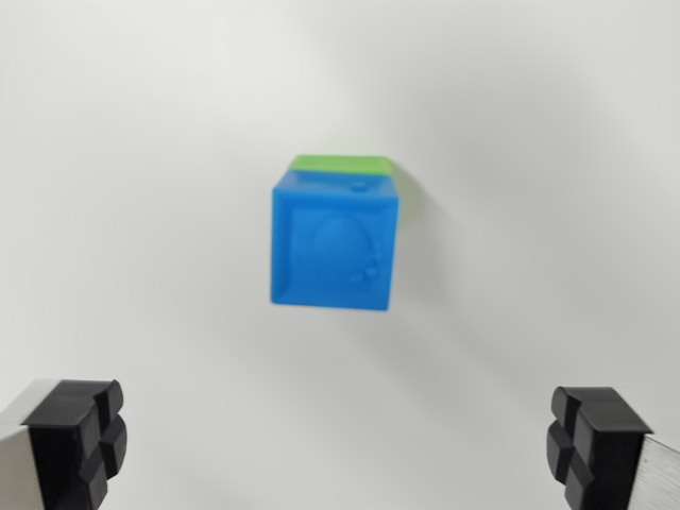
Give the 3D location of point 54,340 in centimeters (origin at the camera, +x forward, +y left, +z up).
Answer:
(36.3, 19.7, -5.6)

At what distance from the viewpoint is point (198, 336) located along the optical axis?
36.4 centimetres

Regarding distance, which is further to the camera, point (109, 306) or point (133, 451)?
point (133, 451)

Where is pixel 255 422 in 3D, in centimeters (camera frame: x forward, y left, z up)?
(38.3, 6.6, -11.7)

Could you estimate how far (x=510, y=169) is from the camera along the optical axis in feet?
1.095

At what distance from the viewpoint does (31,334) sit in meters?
0.362

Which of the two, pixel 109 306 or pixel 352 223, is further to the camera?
pixel 109 306

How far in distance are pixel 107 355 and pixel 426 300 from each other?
0.218 meters

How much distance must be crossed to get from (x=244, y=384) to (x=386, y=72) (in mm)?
225

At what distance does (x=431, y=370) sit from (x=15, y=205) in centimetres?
28.9

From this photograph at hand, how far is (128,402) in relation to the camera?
37.6cm

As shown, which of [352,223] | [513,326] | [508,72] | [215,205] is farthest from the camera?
[513,326]

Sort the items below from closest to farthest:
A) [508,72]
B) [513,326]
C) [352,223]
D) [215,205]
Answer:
[352,223]
[508,72]
[215,205]
[513,326]

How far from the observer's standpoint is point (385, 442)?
0.388 m

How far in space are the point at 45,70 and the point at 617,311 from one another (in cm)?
38.7

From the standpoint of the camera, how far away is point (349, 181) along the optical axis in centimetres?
25.7

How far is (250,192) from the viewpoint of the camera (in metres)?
0.337

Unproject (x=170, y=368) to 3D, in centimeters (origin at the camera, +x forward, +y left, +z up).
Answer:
(37.0, 12.2, -7.6)

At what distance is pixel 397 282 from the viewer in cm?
35.5

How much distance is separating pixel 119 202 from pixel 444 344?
23.1cm

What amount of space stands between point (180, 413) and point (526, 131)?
298 mm

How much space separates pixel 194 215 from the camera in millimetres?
341

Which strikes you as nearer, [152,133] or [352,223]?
[352,223]
